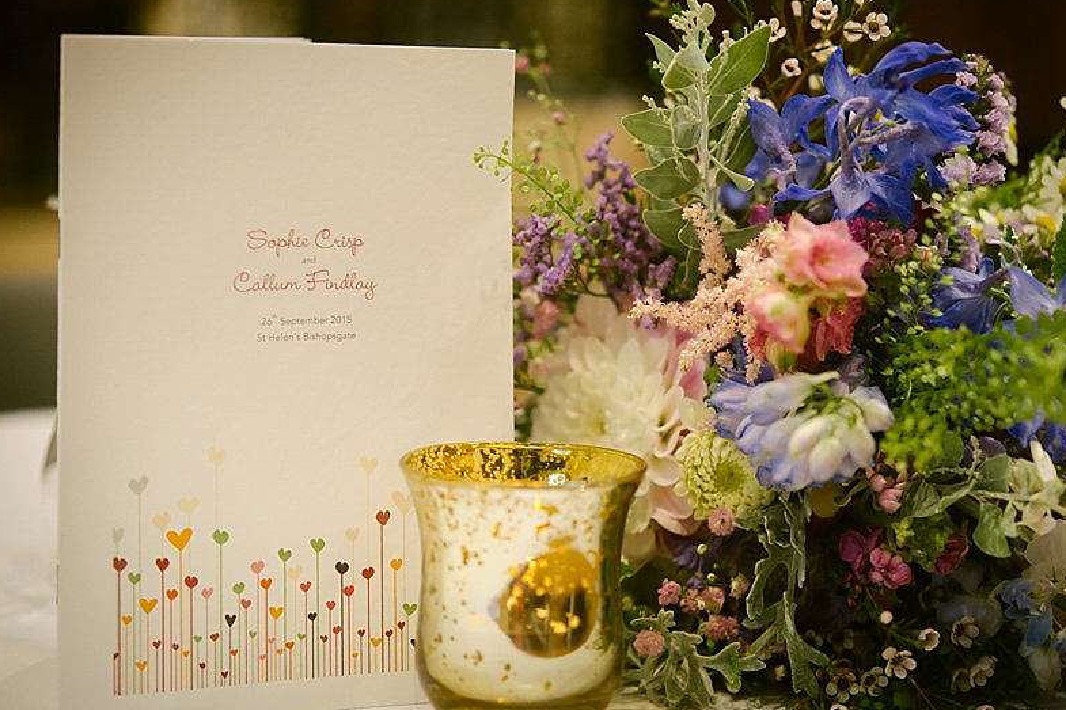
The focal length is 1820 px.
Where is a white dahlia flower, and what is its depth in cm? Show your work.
Location: (625, 409)
Endpoints: (581, 297), (671, 531)
Apparent span = √((671 - 581)² + (531 - 297)²) = 251 px
Real span ≈ 8.6 cm
Distance from the camera = focal length · real span / apparent span = 1820 · 8.6 / 251 = 62.4 cm
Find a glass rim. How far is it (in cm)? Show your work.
Location: (524, 448)
Endpoints: (399, 462), (647, 467)
Apparent span = √((647 - 399)² + (467 - 462)²) = 248 px
Real span ≈ 7.2 cm
Distance from the camera = focal length · real span / apparent span = 1820 · 7.2 / 248 = 52.8 cm
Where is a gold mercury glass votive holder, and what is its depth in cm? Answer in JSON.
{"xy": [520, 595], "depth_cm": 50.7}
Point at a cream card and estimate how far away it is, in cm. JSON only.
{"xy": [265, 363], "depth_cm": 55.4}
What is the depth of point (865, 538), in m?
0.544
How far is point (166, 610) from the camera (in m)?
0.548
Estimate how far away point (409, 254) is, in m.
0.568
